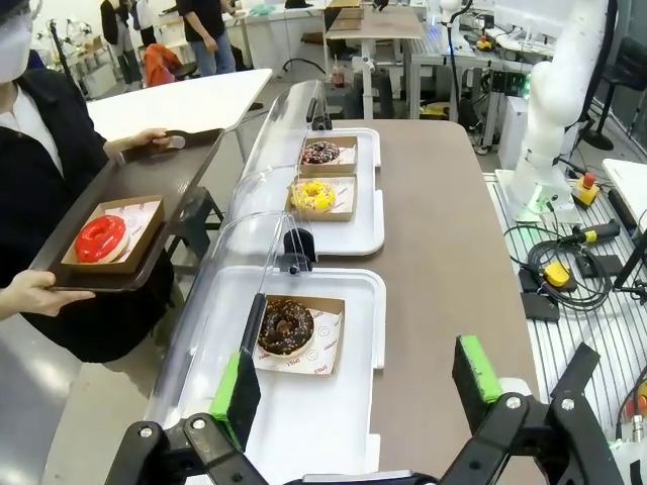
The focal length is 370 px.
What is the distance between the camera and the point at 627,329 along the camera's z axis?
0.633 meters

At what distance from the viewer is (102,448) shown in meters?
1.242

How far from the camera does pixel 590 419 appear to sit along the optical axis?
0.074 m

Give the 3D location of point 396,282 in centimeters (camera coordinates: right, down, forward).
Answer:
(12.9, 6.2, 62.5)

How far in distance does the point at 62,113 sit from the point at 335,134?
66.7cm

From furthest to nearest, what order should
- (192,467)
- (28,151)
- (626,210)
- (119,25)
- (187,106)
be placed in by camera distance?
(119,25)
(187,106)
(626,210)
(28,151)
(192,467)

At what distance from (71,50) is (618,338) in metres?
5.270

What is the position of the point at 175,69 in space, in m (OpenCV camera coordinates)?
(-1.433, -1.735, 3.093)

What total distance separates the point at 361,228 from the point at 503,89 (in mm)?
1977

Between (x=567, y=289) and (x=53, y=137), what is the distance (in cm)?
113.1

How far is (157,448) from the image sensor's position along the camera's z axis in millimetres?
84

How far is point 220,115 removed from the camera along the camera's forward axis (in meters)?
1.187

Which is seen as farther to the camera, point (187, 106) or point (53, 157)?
point (187, 106)

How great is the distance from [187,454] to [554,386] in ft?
2.432

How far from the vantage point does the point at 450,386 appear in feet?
1.594

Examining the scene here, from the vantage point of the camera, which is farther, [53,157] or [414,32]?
[414,32]

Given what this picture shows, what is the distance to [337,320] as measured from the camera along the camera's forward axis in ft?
1.846

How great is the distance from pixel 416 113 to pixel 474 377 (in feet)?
7.956

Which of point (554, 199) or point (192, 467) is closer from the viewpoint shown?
point (192, 467)

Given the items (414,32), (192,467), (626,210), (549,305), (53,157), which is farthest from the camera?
(414,32)

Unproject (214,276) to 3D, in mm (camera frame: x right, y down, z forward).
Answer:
(-193, 53, 638)

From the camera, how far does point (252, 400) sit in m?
0.130

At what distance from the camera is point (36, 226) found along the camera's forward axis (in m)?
0.495
